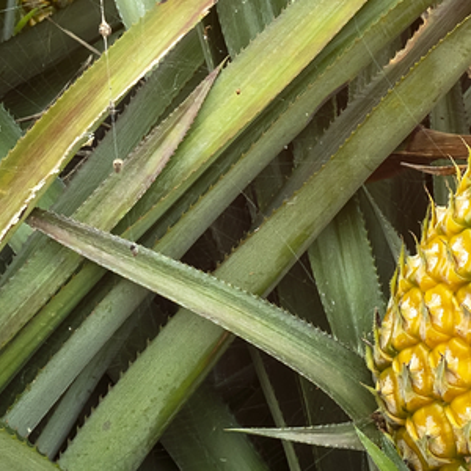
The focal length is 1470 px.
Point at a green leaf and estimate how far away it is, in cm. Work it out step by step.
Location: (226, 313)
Edges: (30, 212), (374, 396)
Size in the image = √((374 - 30)² + (396 - 212)²) = 390 px
True size ≈ 18.1 cm
Depth = focal length · true size / size in the image = 1470 · 18.1 / 390 = 68.2 cm
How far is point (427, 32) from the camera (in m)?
0.702
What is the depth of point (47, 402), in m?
0.682
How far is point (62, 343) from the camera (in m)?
0.695
